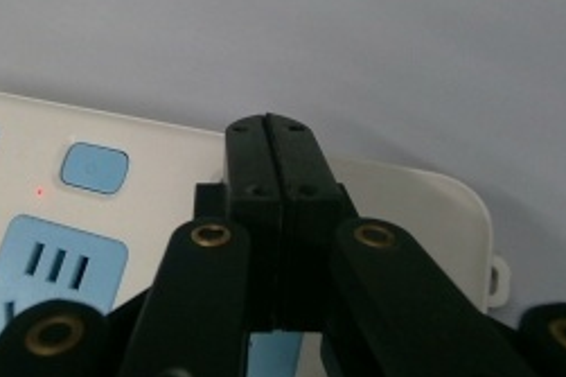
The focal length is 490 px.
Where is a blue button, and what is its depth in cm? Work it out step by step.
Location: (95, 163)
Endpoints: (90, 188), (99, 148)
Size in the image = sqrt((99 - 90)**2 + (188 - 148)**2) = 41 px
True size ~ 1.0 cm
Depth = focal length * true size / size in the image = 490 * 1.0 / 41 = 12.0 cm
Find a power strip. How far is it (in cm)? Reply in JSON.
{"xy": [19, 202], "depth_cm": 12.4}
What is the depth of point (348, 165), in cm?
9.4
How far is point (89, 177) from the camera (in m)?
0.12
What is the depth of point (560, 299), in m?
0.11
